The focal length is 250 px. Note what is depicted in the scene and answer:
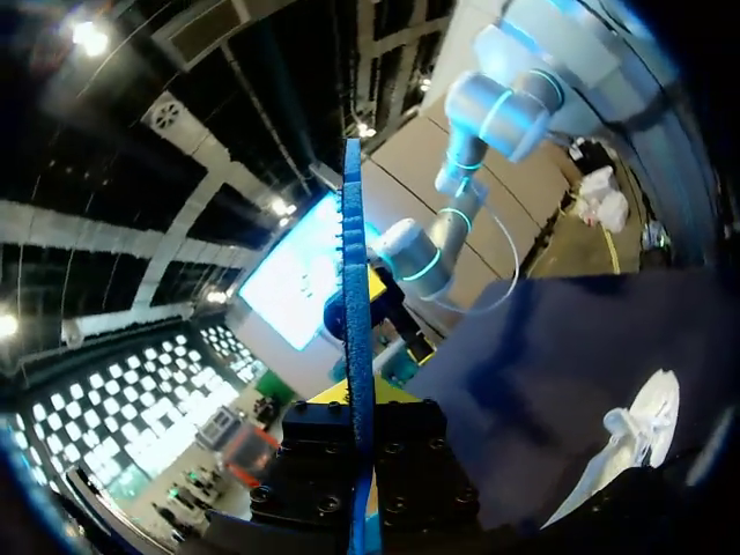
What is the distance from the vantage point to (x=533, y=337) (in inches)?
21.13

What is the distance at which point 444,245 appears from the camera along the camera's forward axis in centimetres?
49.9

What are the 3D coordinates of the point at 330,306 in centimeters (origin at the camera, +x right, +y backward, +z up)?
(-5.2, -33.0, -3.2)

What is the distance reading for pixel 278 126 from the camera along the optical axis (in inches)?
167.19

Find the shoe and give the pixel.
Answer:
(630, 444)

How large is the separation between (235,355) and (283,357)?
565.1cm

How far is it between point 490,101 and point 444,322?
2.118 m

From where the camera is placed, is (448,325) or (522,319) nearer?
(522,319)

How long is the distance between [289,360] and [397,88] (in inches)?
274.59

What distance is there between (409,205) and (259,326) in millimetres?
1978

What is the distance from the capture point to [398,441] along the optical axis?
0.069 metres

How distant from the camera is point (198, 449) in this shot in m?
3.887

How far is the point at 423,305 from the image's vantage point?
2.206 m

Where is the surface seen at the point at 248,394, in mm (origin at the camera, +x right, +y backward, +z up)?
(-3591, -6149, -3341)

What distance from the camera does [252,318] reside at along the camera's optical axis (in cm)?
245.2

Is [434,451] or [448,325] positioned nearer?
[434,451]

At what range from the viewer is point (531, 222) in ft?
7.037

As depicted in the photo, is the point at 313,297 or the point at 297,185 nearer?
the point at 313,297

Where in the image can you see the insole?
(355, 290)
